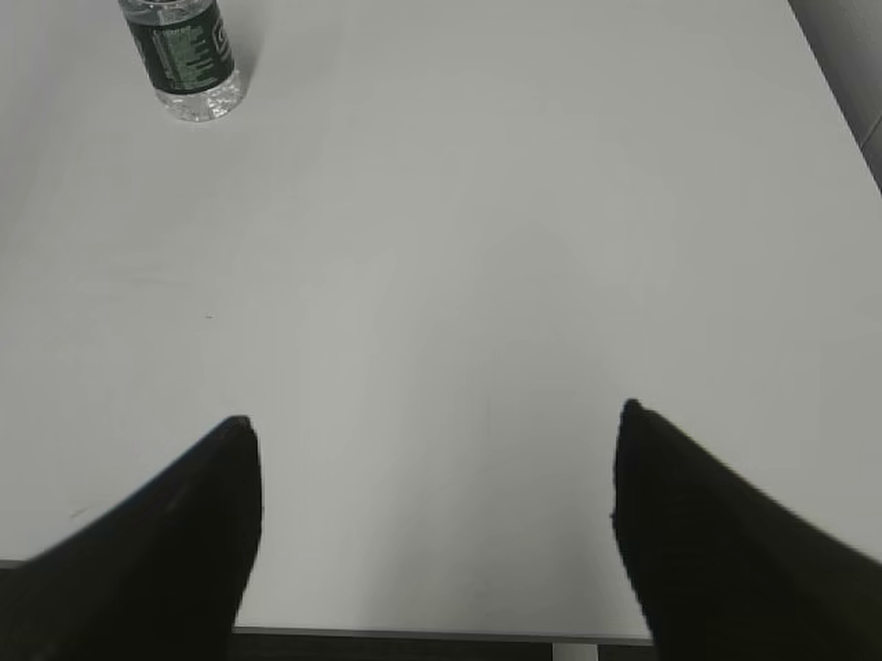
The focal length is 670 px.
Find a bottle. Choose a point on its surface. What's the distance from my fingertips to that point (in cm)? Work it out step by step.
Where the fingertips would meet: at (437, 447), depth ≈ 12.1 cm
Bottle: at (186, 57), depth ≈ 44.7 cm
Forward = object depth - fingertip depth = 44.7 - 12.1 = 32.6 cm
Right of the fingertips ≈ -16.8 cm
Down from the fingertips ≈ -18.9 cm
Total distance = sqrt(forward^2 + right^2 + down^2) = sqrt(32.6^2 + (-16.8)^2 + (-18.9)^2) = 41.3 cm
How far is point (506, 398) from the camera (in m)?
0.382
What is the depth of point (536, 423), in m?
0.373
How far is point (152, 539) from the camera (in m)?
0.079
